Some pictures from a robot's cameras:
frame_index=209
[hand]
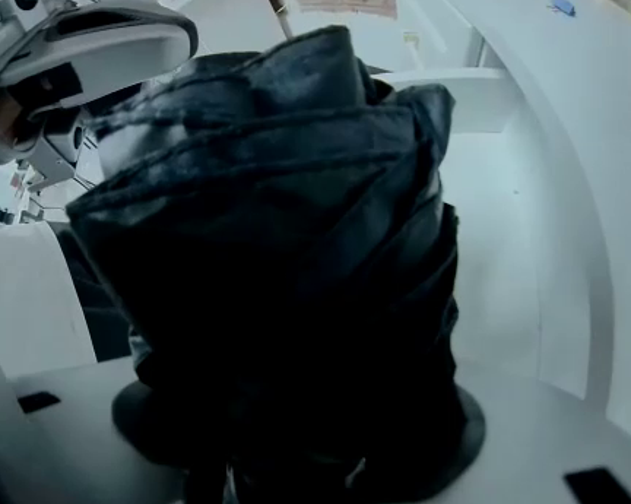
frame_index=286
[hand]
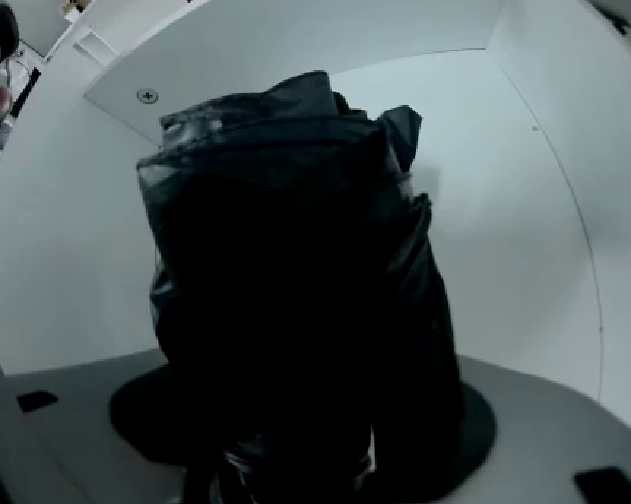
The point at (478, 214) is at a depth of 11 cm.
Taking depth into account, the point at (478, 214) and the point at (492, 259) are 3 cm apart.
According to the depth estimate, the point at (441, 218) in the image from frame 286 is 11 cm from the camera.
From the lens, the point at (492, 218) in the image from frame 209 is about 19 cm away.
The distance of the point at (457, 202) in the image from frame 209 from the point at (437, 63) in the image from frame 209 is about 20 cm.
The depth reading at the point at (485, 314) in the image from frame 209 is 18 cm.
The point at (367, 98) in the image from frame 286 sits 12 cm from the camera.
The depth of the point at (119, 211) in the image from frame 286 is 12 cm.
